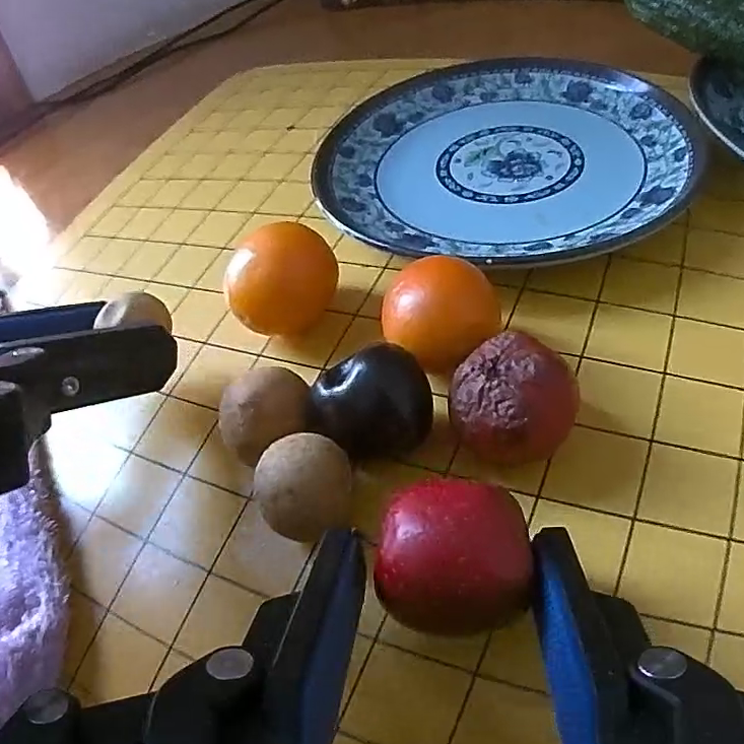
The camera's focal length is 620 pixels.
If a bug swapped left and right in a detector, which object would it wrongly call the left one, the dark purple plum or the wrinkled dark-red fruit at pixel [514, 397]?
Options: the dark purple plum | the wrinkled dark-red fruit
the wrinkled dark-red fruit
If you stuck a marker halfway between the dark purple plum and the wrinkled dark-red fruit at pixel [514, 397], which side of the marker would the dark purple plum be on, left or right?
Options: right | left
left
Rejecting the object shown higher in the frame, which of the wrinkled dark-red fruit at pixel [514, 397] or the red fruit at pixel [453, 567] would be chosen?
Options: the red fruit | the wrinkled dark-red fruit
the red fruit
